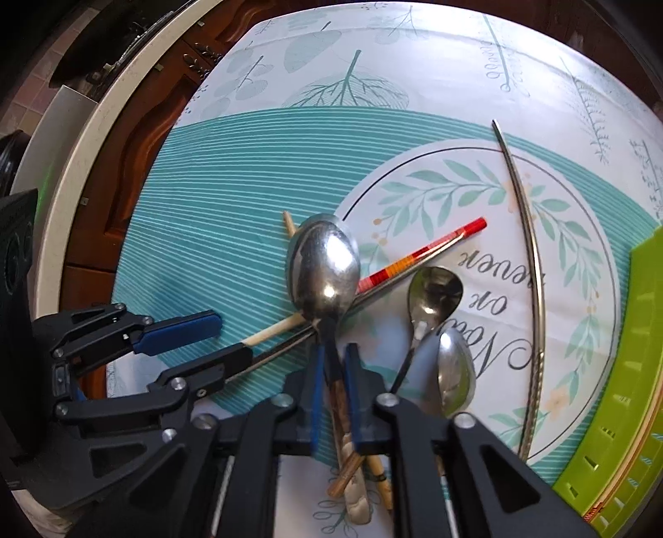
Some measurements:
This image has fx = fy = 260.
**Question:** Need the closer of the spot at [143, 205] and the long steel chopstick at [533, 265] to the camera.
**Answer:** long steel chopstick at [533, 265]

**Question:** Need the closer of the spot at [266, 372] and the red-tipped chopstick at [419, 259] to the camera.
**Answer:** red-tipped chopstick at [419, 259]

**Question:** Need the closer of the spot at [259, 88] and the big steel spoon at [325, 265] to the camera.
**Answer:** big steel spoon at [325, 265]

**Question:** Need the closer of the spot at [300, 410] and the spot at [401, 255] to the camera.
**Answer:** spot at [300, 410]

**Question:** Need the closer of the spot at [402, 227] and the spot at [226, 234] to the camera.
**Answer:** spot at [402, 227]

